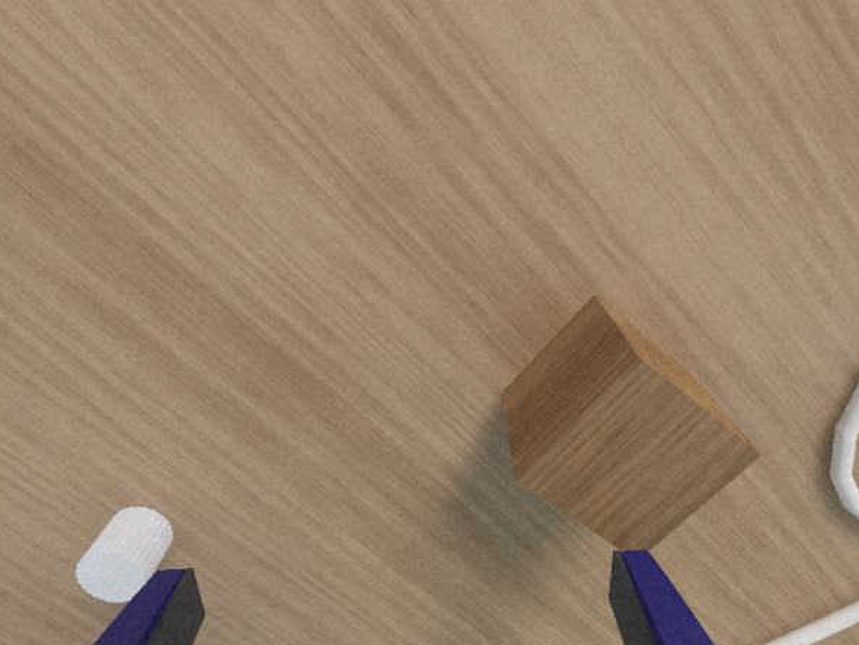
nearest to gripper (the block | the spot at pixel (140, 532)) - The block.
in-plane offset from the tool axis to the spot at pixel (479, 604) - Right: 2cm, then down: 5cm.
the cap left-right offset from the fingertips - Left: 7cm.
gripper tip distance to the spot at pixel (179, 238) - 9cm.
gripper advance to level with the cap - 2cm.
